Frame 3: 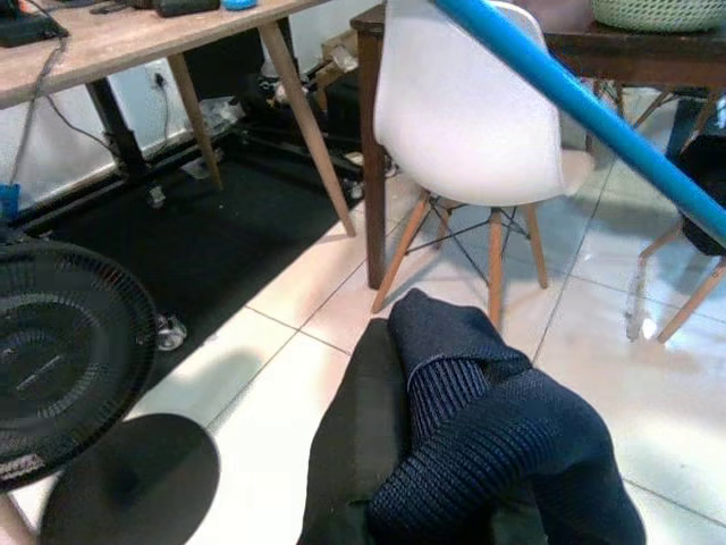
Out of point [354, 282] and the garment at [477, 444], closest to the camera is the garment at [477, 444].
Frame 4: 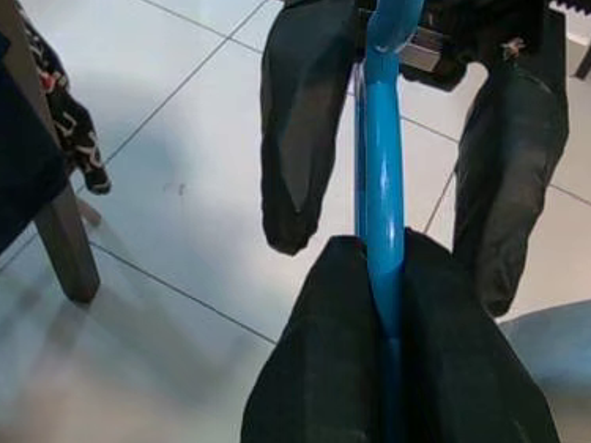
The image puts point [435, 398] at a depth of 0.07 m.
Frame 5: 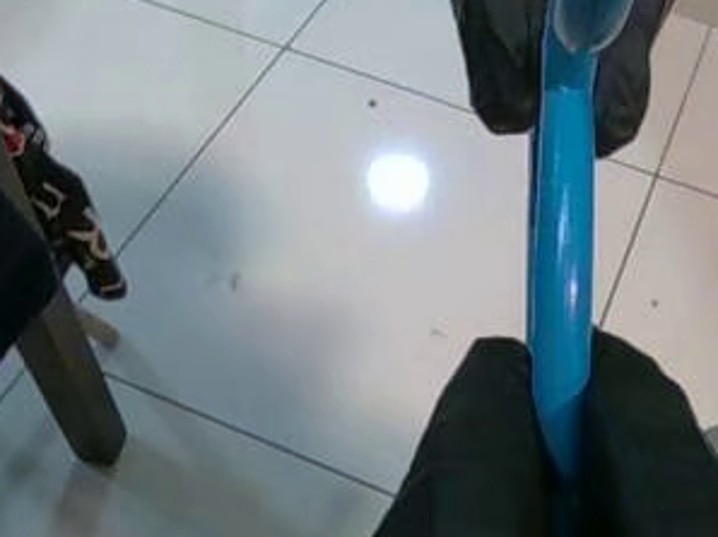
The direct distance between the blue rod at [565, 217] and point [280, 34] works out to 1.35 m.
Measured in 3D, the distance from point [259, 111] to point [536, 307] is 1.24 m.
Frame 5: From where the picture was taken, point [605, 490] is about 0.07 m away.
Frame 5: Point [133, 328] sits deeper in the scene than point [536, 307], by 1.03 m.
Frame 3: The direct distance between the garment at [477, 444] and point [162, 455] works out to 1.07 m.
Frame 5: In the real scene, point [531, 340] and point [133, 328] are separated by 1.06 m, point to point.
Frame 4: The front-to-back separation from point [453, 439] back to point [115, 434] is 0.83 m.
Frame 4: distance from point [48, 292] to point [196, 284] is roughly 0.21 m
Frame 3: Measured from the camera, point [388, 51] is 0.84 m away.
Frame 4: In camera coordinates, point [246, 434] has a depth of 0.07 m.
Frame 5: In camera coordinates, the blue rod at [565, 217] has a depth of 0.09 m.
